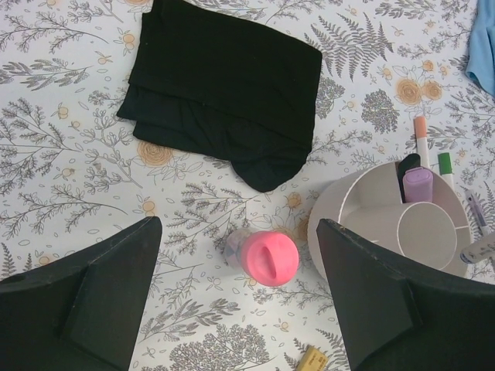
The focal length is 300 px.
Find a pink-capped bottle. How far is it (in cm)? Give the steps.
Position in the image: (267, 255)
Opposite edges: (256, 280), (267, 231)
Size in the image = √((267 − 256)² + (280 − 231)²) = 50 px
Real size ≈ 3.7 cm
Distance from the camera = focal length × real size / size in the image = 300 × 3.7 / 50 = 22.2 cm
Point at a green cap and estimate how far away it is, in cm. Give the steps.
Position in the image: (444, 158)
Opposite edges: (443, 153), (446, 173)
Size in the image = √((446 − 443)² + (173 − 153)²) = 20 px
Real size ≈ 2.8 cm
Distance from the camera = focal length × real size / size in the image = 300 × 2.8 / 20 = 42.0 cm
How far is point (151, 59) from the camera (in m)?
0.342
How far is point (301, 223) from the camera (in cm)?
36.9
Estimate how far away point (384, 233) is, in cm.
27.3
